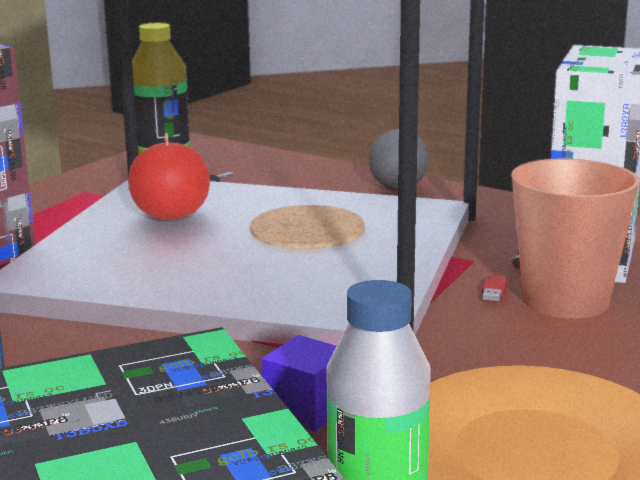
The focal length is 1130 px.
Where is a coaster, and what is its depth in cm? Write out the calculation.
Location: (307, 226)
Edges: (250, 227), (364, 227)
Apparent size = 364 - 250 = 114 px
True size ≈ 9.3 cm
Depth = focal length * true size / apparent size = 1130 * 9.3 / 114 = 92.2 cm
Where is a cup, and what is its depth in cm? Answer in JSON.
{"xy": [571, 233], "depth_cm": 76.5}
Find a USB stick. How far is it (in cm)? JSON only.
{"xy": [494, 287], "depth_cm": 83.0}
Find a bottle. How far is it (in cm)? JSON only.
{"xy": [159, 89], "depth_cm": 112.5}
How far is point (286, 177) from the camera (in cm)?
110.9
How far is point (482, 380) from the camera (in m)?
0.686
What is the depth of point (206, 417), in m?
0.573
